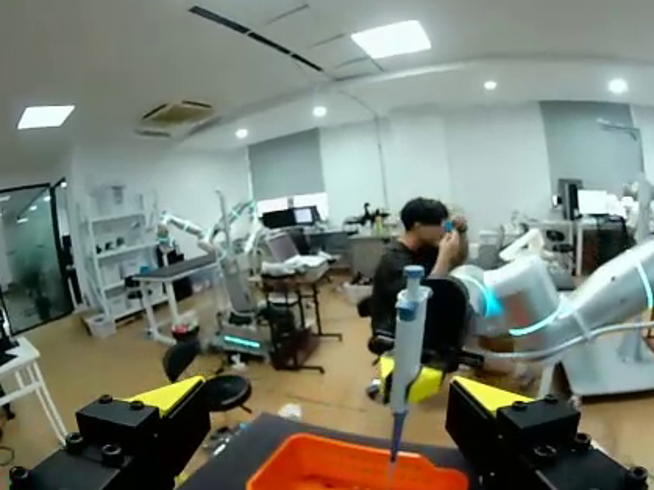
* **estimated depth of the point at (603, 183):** 146.3in
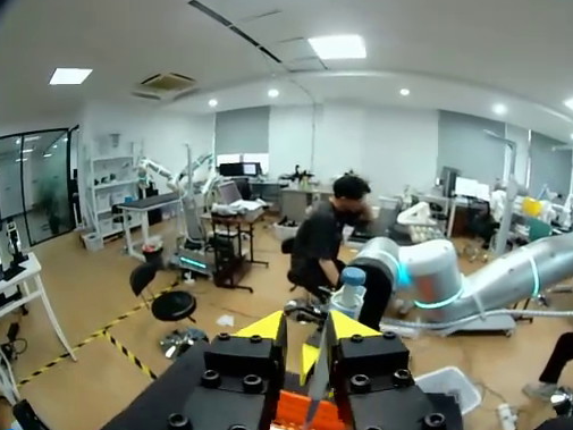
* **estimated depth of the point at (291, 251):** 74.2in
